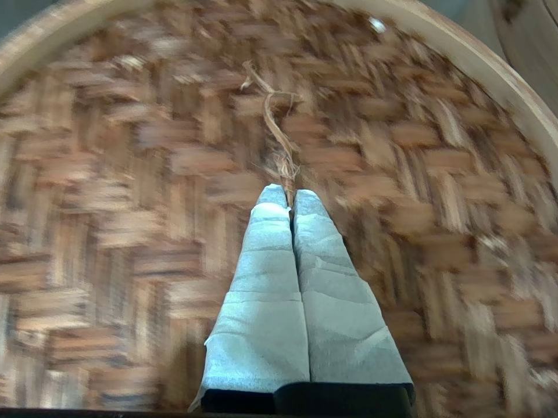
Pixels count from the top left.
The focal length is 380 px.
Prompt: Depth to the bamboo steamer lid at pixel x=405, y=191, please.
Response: ~0.158 m.

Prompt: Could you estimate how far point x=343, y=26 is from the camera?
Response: ~0.183 m.

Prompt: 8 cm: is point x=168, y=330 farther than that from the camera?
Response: Yes.

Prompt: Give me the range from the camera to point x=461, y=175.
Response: ~0.165 m.

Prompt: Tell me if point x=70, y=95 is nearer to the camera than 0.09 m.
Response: No.

